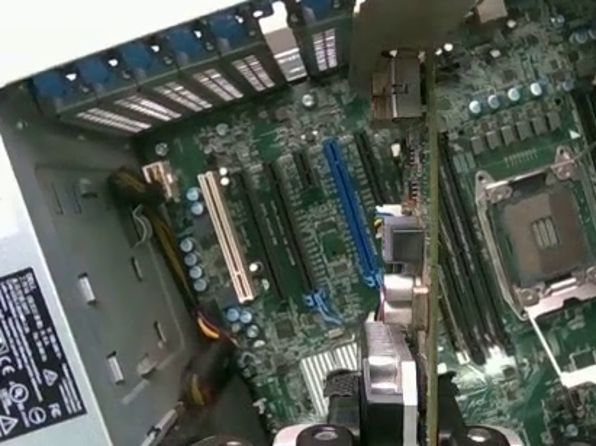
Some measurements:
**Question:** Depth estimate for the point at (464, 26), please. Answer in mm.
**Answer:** 359

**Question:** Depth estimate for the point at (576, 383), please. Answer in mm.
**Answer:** 317

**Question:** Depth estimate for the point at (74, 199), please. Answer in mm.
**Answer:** 286

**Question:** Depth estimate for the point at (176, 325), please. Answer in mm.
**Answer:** 360

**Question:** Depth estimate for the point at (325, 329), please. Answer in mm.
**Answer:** 378

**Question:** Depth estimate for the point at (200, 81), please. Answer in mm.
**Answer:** 300

